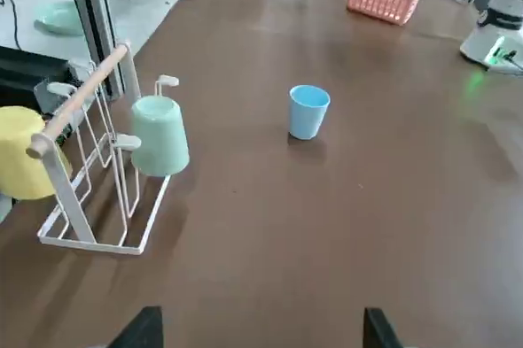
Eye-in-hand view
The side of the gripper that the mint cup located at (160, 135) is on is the left.
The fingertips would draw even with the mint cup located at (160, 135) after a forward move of 26.9 cm.
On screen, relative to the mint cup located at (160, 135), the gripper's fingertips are lower.
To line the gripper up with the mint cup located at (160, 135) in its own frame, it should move 14.5 cm left and 9.7 cm up.
